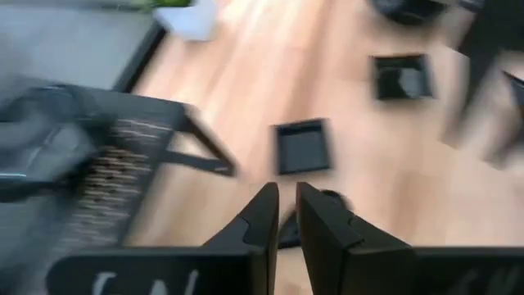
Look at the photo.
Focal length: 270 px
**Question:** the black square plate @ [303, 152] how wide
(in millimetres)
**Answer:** 56 millimetres

